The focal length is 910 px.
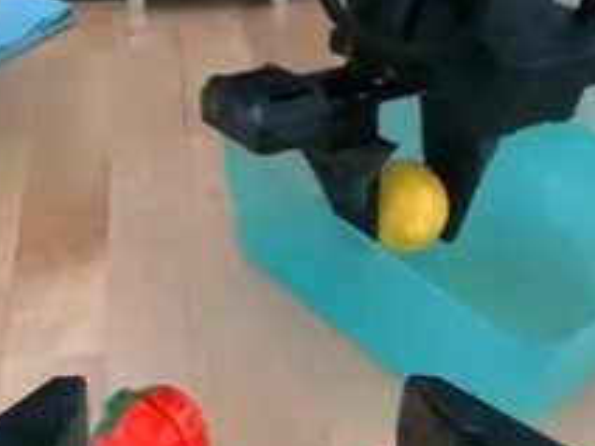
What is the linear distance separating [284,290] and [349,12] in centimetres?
14.4

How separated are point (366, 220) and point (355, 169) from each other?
0.040 m

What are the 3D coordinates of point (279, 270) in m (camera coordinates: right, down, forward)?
(-0.010, 0.023, 0.443)

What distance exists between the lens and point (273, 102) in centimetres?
35.9

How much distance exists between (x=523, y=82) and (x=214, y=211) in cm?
20.1

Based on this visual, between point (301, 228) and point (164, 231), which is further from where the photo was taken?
point (164, 231)

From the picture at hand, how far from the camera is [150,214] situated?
48.6cm

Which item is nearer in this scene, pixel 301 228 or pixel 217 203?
pixel 301 228

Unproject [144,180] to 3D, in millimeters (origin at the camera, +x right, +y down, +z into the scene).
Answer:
(-87, -24, 508)

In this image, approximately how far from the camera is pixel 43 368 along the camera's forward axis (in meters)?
0.396

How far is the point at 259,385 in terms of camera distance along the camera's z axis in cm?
40.0

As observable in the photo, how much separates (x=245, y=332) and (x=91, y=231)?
0.353 ft

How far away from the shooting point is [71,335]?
412 millimetres

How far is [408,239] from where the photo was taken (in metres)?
0.429

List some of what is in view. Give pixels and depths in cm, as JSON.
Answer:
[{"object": "yellow lemon", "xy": [411, 206], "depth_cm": 42.2}]

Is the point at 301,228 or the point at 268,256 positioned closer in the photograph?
the point at 301,228

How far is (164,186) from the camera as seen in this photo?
19.95 inches

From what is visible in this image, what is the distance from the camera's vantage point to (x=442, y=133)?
42.5cm
